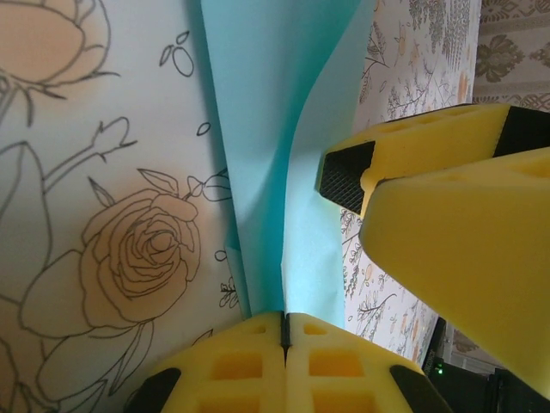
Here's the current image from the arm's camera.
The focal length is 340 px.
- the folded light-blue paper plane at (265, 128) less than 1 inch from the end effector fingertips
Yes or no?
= No
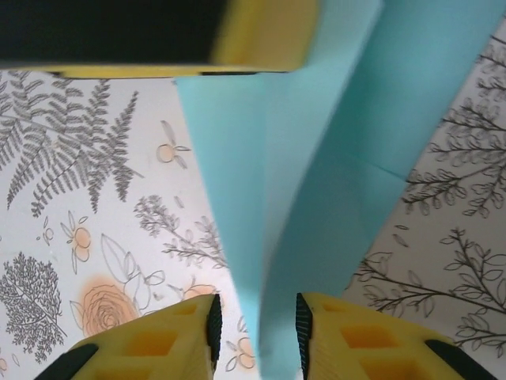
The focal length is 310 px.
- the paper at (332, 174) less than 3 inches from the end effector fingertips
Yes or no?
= Yes
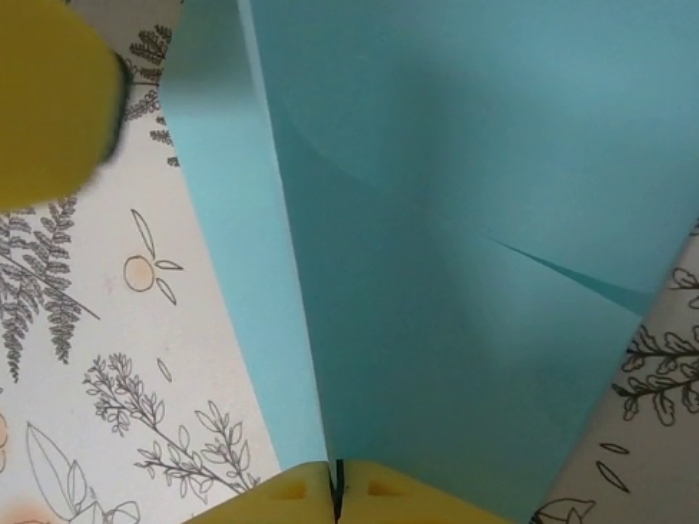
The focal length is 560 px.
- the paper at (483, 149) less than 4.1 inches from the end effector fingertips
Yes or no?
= Yes
